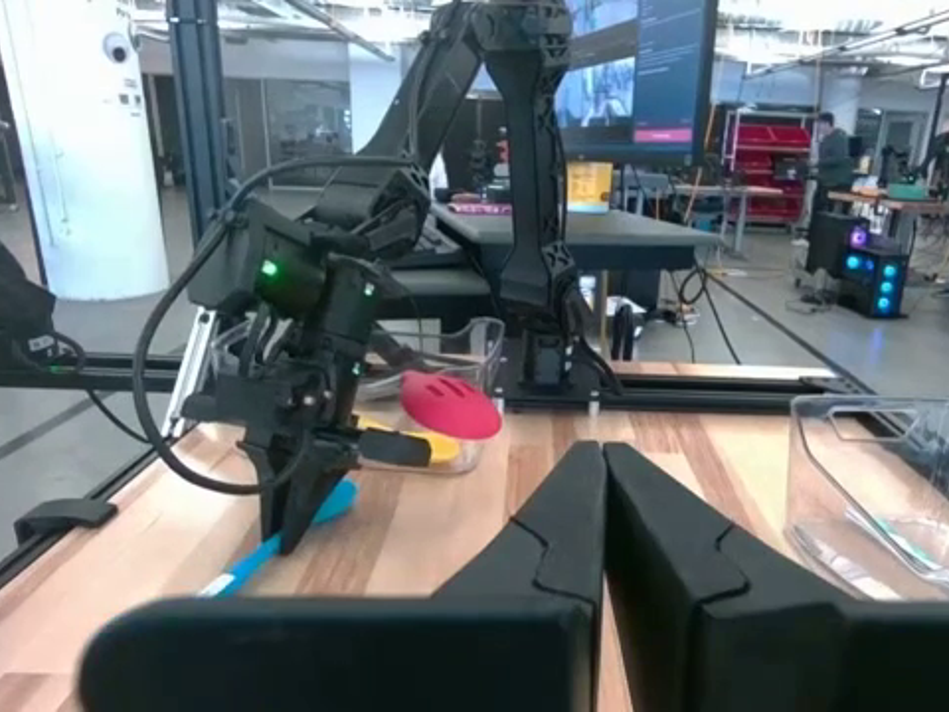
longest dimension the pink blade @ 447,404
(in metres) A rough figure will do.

around 0.08 m

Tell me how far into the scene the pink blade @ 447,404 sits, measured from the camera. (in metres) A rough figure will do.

around 0.48 m

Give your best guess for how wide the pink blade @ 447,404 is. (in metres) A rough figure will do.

around 0.04 m

